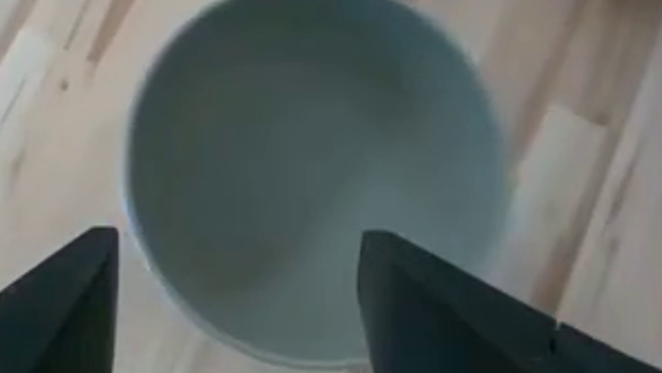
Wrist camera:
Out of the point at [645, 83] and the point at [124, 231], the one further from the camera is the point at [645, 83].
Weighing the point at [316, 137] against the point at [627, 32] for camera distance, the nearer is the point at [316, 137].
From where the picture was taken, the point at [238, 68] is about 308 mm away.
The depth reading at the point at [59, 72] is 336 mm.
